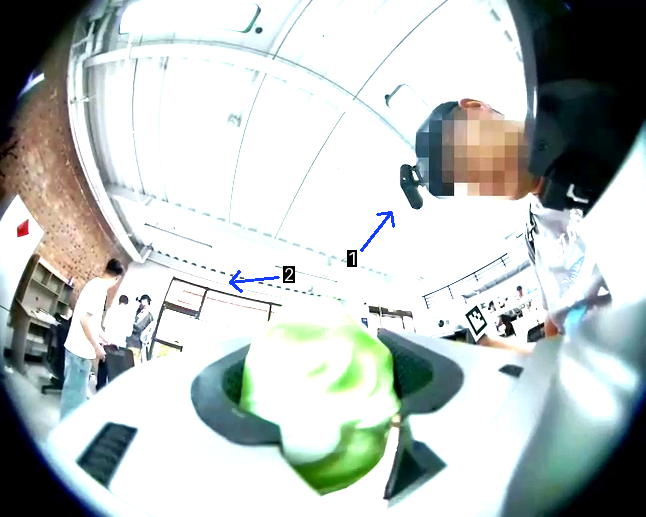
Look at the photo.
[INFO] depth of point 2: 11 feet.
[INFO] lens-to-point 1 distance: 6 feet.
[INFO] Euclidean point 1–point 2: 12 feet.
